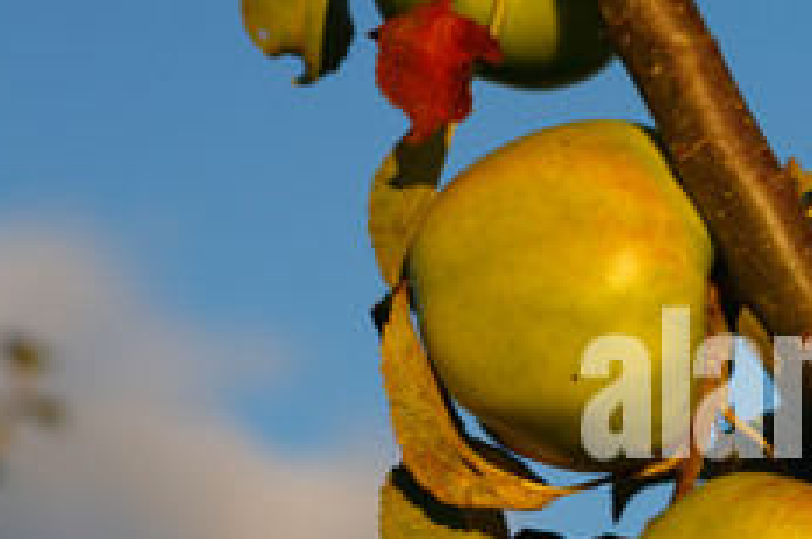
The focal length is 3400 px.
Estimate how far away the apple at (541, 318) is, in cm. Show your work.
Edge pixels: (576, 120), (576, 472)
Actual size ~ 6.8 cm
Size in pixels = 472 - 120 = 352 px
Distance = focal length * actual size / size in pixels = 3400 * 6.8 / 352 = 65.7 cm
